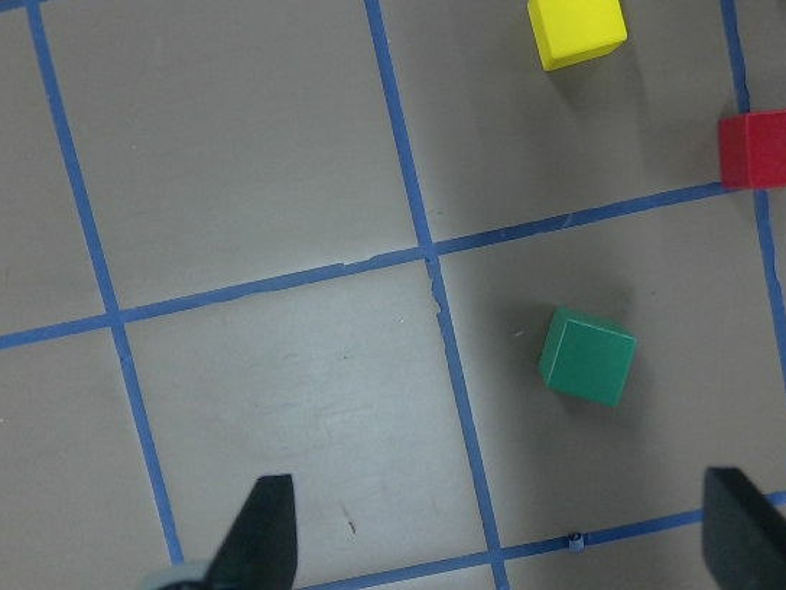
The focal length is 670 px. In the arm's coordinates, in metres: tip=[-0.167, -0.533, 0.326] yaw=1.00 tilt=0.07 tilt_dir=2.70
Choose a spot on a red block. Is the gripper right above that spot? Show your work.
Red block: at (770, 148)
Where the gripper would land: (466, 303)
Gap right in the picture ~ 0.197 m
Gap up in the picture ~ 0.104 m
Picture right, in the arm's axes = (cos(yaw), sin(yaw)) = (cos(1.00), sin(1.00)) = (0.540, 0.841)
Picture up, in the arm's axes = (-sin(yaw), cos(yaw)) = (-0.841, 0.540)
Move = gap right * picture right + gap up * picture up = 0.197 * (0.540, 0.841) + 0.104 * (-0.841, 0.540) = (0.019, 0.222) m
New position = tip + move = (-0.167, -0.533) + (0.019, 0.222) = (-0.148, -0.311) m
Distance to move = sqrt(0.019**2 + 0.222**2) = 0.223 m
Lined up (within 0.02 m)? 0.223 >= 0.02, so no
